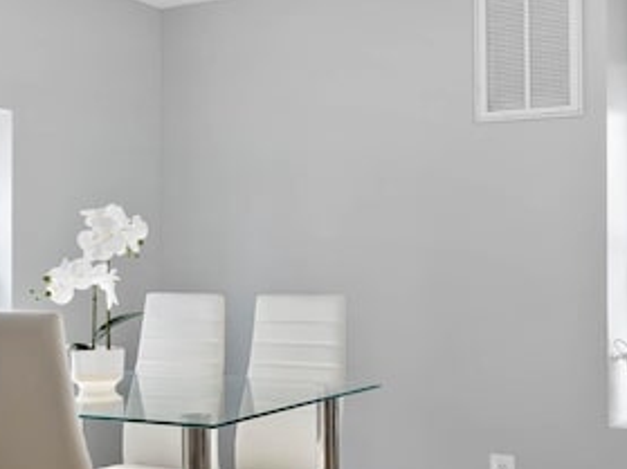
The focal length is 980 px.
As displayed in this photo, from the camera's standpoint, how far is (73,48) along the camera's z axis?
4.25m

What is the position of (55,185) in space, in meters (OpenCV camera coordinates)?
(-1.04, -0.20, 4.13)

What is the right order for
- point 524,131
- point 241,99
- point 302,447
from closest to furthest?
point 302,447, point 524,131, point 241,99

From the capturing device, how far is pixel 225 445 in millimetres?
4459

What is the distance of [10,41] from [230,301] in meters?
1.41

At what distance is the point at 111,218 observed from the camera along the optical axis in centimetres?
309

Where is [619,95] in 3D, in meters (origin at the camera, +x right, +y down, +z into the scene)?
(1.20, -0.54, 3.79)

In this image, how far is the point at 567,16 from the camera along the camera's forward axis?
371 cm

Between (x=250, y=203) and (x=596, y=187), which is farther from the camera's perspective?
(x=250, y=203)

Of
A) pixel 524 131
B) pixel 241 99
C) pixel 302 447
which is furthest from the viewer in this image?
pixel 241 99

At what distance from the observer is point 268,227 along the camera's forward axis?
4.40 m

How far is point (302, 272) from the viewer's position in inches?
169

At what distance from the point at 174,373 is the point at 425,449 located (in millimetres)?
1142

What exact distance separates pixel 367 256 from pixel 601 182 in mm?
1028

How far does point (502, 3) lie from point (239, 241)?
5.08 ft

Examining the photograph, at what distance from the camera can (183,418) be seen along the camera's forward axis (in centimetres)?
230

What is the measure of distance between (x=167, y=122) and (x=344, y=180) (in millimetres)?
1002

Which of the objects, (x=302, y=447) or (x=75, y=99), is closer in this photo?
(x=302, y=447)

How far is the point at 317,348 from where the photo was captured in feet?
11.2

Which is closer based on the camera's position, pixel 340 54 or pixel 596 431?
pixel 596 431

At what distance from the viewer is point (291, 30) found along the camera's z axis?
438 cm

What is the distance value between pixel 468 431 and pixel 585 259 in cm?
84

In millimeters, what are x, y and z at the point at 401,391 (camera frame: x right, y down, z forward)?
(364, 652, 4020)
